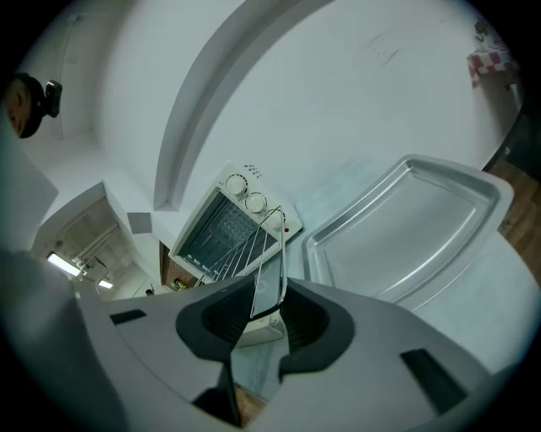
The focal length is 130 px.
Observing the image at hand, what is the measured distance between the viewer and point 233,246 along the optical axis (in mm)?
637

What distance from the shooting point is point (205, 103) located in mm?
491

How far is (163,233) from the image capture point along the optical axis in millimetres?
951

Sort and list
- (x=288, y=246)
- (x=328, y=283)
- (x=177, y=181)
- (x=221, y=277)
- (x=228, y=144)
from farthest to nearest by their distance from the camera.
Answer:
(x=177, y=181)
(x=228, y=144)
(x=221, y=277)
(x=288, y=246)
(x=328, y=283)

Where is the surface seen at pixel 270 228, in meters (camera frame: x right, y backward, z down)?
(0.005, -0.315, 0.037)

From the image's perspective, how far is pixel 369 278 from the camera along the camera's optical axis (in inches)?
5.23

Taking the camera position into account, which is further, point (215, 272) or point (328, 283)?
point (215, 272)

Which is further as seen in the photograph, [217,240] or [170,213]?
[170,213]

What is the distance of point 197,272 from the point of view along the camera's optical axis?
41.9 cm

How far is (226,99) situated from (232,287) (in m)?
0.728

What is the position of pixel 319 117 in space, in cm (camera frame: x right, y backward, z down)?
(20.9, -42.3, -38.7)

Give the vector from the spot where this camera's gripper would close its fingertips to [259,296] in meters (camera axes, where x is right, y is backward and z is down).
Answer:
(-0.016, -0.191, 0.163)

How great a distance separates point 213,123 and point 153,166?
467 millimetres

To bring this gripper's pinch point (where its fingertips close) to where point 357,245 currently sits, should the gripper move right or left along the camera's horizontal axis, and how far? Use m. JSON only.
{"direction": "right", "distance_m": 0.157}

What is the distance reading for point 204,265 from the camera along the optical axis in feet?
1.522

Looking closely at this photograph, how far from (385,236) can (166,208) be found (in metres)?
1.335

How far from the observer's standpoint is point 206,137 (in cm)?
59.0

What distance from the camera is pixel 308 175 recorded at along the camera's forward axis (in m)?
0.561

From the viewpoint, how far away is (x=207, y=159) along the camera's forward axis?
0.663m

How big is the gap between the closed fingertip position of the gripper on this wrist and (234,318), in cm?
4.3

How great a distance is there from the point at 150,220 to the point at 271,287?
1245mm

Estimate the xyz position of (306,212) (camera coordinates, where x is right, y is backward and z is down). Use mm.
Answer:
(131, -424, -4)

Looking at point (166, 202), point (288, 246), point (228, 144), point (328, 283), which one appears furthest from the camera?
point (166, 202)

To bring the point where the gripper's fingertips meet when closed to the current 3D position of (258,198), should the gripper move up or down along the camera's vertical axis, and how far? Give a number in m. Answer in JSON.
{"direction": "up", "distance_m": 0.086}

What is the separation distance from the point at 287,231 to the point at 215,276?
360 millimetres

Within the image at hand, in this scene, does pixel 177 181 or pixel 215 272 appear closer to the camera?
pixel 215 272

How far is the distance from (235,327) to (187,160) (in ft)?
2.956
